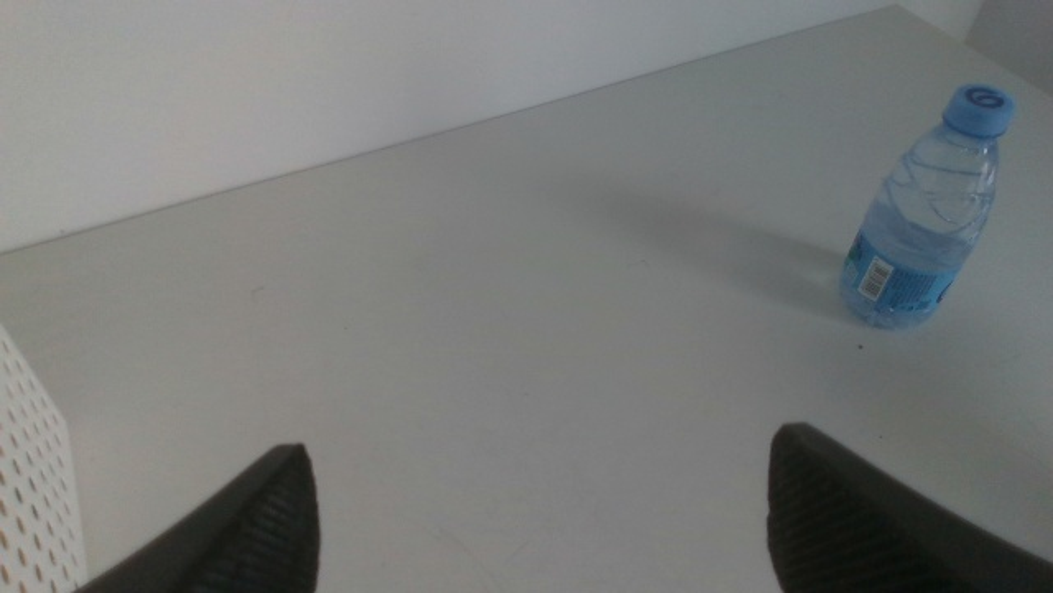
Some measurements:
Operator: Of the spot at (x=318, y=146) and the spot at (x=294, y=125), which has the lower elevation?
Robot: The spot at (x=318, y=146)
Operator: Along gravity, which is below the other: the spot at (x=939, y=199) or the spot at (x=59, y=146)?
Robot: The spot at (x=59, y=146)
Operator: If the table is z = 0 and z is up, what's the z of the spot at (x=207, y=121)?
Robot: 6.7 centimeters
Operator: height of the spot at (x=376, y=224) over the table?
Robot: 0.0 centimeters
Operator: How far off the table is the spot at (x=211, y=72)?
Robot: 10.5 centimeters
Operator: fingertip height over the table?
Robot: 28.3 centimeters
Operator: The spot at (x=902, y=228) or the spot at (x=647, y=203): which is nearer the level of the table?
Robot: The spot at (x=647, y=203)
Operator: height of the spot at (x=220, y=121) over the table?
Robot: 6.4 centimeters
